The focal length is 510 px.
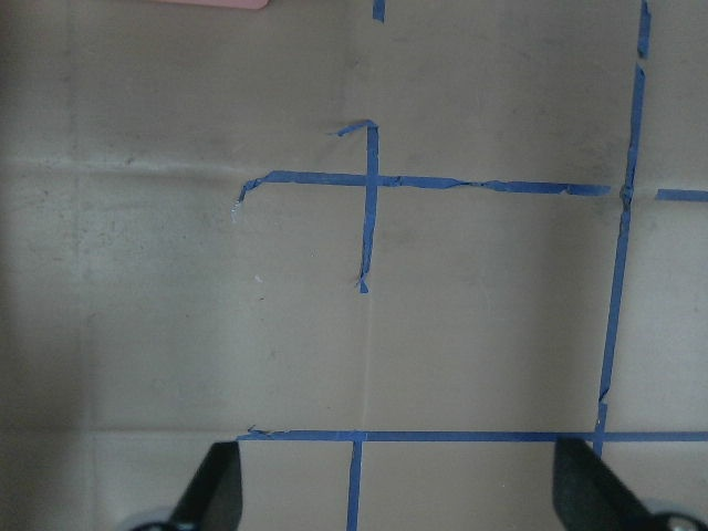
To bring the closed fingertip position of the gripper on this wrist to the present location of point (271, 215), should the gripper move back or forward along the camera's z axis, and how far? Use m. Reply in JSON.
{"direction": "forward", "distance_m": 0.295}

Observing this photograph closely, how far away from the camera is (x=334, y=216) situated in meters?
0.460

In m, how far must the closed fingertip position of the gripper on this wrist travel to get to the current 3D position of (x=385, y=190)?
0.325

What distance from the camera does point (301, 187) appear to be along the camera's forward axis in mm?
454

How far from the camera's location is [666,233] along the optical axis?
48.5 centimetres

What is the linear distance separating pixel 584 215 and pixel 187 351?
385 millimetres

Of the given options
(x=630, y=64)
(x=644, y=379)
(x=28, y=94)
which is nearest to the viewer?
(x=28, y=94)

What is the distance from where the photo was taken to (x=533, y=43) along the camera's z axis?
0.450m

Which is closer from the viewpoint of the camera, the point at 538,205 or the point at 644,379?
the point at 538,205

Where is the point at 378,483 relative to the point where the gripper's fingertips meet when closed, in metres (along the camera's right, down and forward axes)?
(0.010, 0.155, 0.341)

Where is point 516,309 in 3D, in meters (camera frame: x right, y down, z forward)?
(0.150, 0.041, 0.485)

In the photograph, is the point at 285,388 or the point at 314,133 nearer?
the point at 314,133

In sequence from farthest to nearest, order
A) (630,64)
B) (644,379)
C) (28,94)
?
(644,379), (630,64), (28,94)

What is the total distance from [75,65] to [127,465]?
1.172 ft

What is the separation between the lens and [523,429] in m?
0.504

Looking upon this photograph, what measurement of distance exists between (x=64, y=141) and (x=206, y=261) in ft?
0.505

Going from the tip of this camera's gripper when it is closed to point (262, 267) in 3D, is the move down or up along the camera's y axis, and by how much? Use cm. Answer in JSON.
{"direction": "up", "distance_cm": 5.6}

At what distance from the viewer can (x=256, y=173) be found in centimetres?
44.9

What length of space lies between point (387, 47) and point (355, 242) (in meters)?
0.171

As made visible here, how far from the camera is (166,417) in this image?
47.6cm

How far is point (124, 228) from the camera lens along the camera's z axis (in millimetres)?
448

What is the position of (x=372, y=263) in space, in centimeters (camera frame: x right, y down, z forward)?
(1.4, -0.2, 46.8)

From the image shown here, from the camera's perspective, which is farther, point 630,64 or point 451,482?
point 451,482

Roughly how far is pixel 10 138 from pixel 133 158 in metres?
0.102

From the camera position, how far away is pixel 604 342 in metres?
0.497

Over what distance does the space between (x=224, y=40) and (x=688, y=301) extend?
0.492m

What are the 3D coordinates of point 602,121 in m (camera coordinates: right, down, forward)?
(0.222, -0.131, 0.464)
